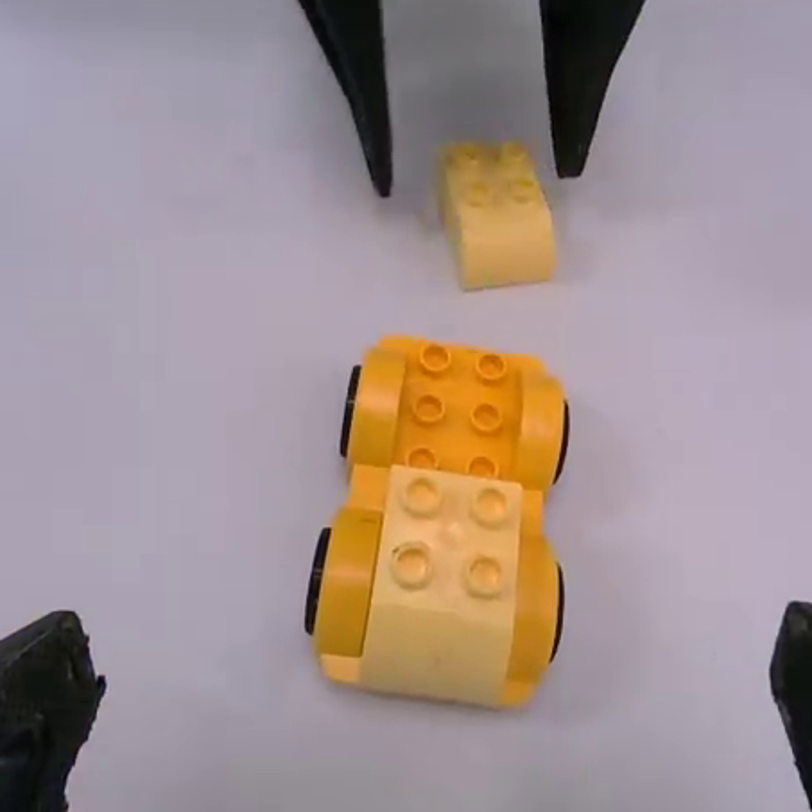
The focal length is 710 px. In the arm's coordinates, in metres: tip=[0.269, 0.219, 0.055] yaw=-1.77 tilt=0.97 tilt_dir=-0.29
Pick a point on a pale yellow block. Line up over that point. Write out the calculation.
Pale yellow block: pixel (445, 596)
Going straight down, the gripper lands at: (388, 712)
Error right in the image ≈ 0.009 m
Error up in the image ≈ 0.020 m
Image right, in the arm's axes = (cos(yaw), sin(yaw)) = (cos(-1.77), sin(-1.77)) = (-0.198, -0.980)
Image up, in the arm's axes = (-sin(yaw), cos(yaw)) = (0.980, -0.198)
Move = error right * image right + error up * image up = 0.009 * (-0.198, -0.980) + 0.020 * (0.980, -0.198) = (0.018, -0.013) m
Goal = tip + move = (0.269, 0.219) + (0.018, -0.013) = (0.287, 0.206) m
Length of the move = sqrt(0.018^2 + (-0.013)^2) = 0.022 m
Already lined up (within 0.02 m)? 0.022 >= 0.02, so no
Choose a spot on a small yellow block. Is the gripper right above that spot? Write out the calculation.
Small yellow block: pixel (492, 201)
Going straight down, the gripper lands at: (388, 712)
Error right in the image ≈ 0.030 m
Error up in the image ≈ 0.152 m
Image right, in the arm's axes = (cos(yaw), sin(yaw)) = (cos(-1.77), sin(-1.77)) = (-0.198, -0.980)
Image up, in the arm's axes = (-sin(yaw), cos(yaw)) = (0.980, -0.198)
Move = error right * image right + error up * image up = 0.030 * (-0.198, -0.980) + 0.152 * (0.980, -0.198) = (0.143, -0.059) m
Goal = tip + move = (0.269, 0.219) + (0.143, -0.059) = (0.412, 0.160) m
Length of the move = sqrt(0.143^2 + (-0.059)^2) = 0.155 m
Lined up (within 0.02 m)? 0.155 >= 0.02, so no
